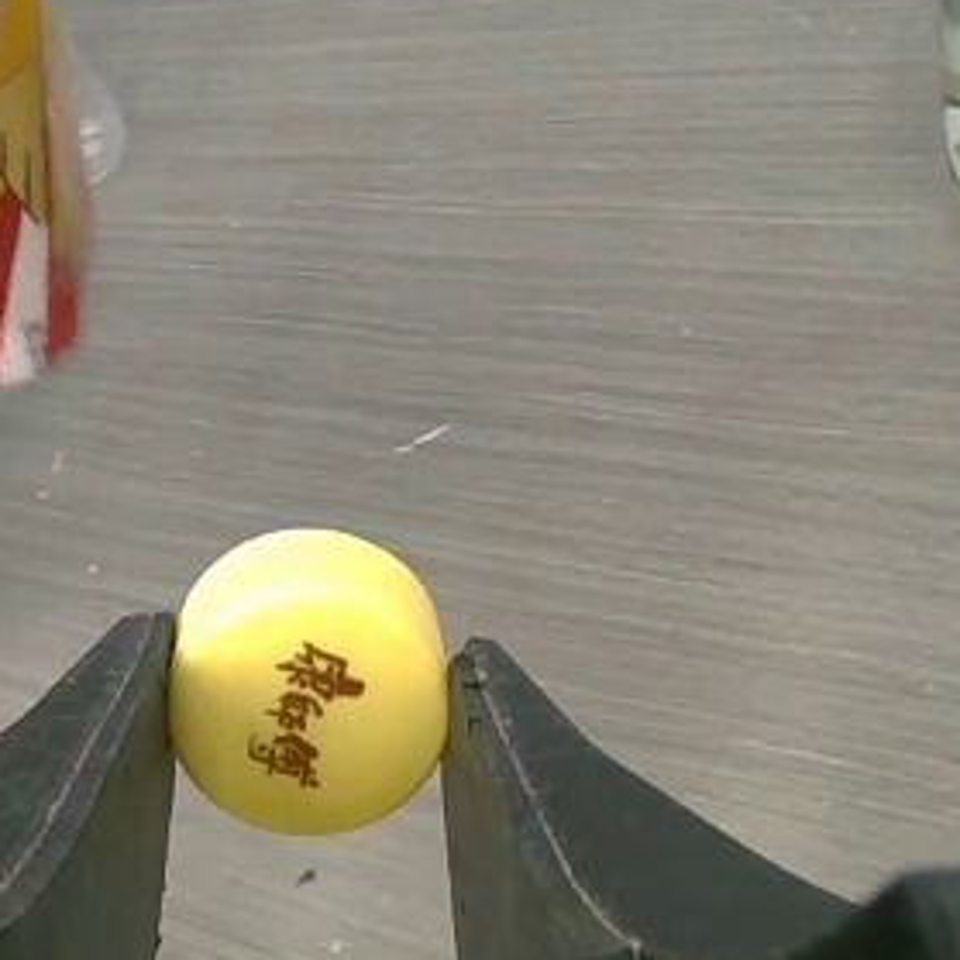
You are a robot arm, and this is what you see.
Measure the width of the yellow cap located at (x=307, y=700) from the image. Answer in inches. approx. 1.1 inches
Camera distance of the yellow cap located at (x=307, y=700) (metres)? approx. 0.133 metres
